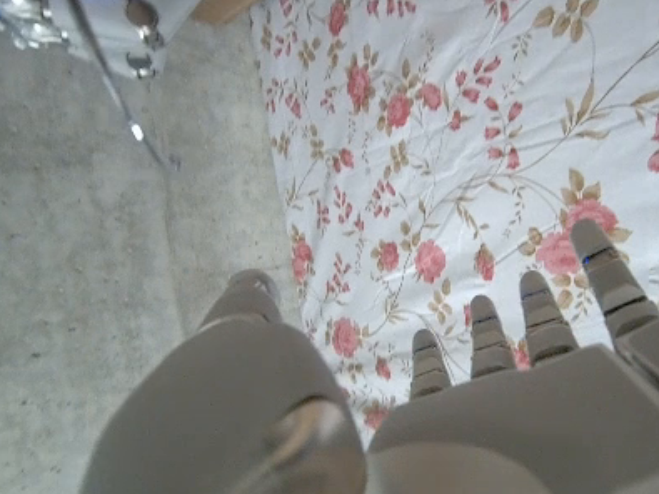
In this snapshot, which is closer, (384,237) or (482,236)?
(482,236)

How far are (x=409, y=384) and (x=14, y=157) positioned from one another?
2.324 ft

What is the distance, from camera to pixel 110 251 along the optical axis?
771mm

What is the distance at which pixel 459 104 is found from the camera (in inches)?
19.63

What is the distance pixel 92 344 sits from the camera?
2.417 feet

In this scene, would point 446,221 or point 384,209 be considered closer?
point 446,221

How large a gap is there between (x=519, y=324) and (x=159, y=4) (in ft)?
1.447

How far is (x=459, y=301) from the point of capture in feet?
1.673

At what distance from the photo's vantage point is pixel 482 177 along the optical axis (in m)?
0.475

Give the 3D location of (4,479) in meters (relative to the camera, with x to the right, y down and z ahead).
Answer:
(-0.477, 0.328, 0.653)

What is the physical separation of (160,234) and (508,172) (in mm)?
665

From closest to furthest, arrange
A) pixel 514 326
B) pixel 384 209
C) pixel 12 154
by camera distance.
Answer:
pixel 514 326
pixel 384 209
pixel 12 154

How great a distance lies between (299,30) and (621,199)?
63.6 centimetres

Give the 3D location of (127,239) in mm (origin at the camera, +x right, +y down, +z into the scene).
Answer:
(-358, -7, 787)

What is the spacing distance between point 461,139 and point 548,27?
0.496 ft

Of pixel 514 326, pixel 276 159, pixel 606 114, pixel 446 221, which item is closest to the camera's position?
pixel 606 114

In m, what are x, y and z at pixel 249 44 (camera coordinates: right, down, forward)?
(-0.170, -0.430, 0.972)

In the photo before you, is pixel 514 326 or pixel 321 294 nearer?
pixel 514 326

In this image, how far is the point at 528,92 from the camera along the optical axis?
16.61 inches

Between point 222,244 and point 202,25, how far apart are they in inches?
16.85

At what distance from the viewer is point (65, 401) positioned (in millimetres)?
706

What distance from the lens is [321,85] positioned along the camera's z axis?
0.730 meters

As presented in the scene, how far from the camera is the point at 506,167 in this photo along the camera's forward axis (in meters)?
0.448
